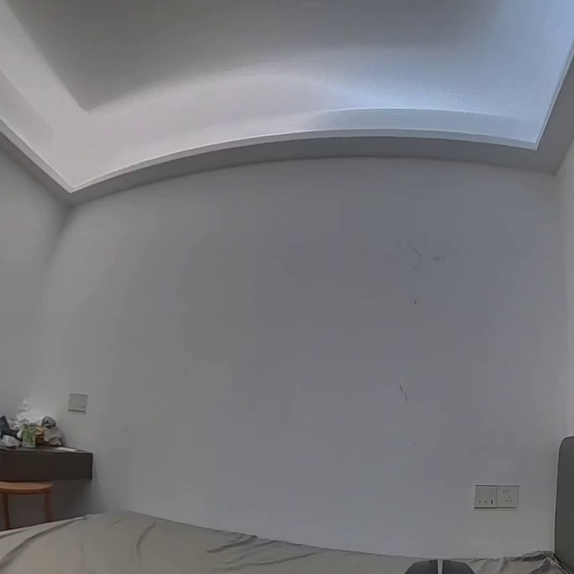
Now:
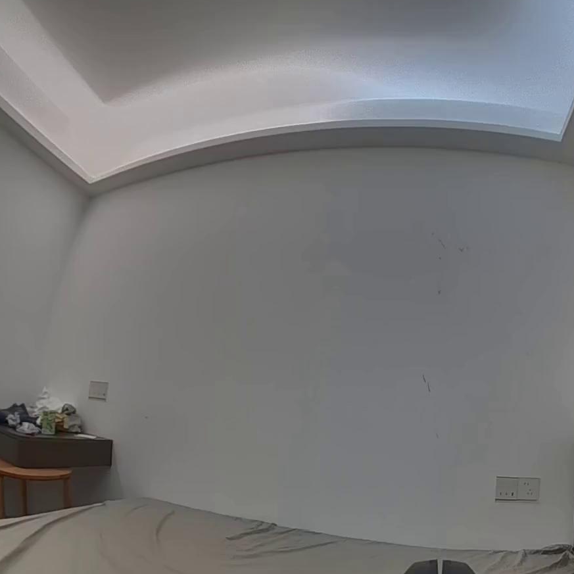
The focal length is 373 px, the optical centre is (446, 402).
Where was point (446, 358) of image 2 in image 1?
[422, 368]
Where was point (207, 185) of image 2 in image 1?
[185, 195]
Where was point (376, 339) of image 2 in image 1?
[353, 350]
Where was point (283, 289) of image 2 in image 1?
[260, 300]
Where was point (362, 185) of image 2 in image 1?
[339, 195]
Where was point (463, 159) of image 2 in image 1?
[439, 168]
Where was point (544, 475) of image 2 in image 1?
[522, 482]
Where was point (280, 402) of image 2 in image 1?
[258, 414]
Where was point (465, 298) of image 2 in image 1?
[441, 308]
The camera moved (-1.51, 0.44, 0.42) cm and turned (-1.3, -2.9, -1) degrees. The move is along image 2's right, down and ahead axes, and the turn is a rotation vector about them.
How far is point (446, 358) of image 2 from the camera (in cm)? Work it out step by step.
Match in image 1: (422, 368)
Lens distortion: small
With the camera's turn undone = (422, 368) rotated by (1.3, 2.9, 1) degrees = (442, 359)
Shift in x = 442 - 446 = -4 px, too small to triangulate
Depth: about 150.5 cm
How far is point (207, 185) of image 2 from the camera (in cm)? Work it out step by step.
Match in image 1: (185, 195)
Lens distortion: too large to triangulate
Depth: about 159.0 cm
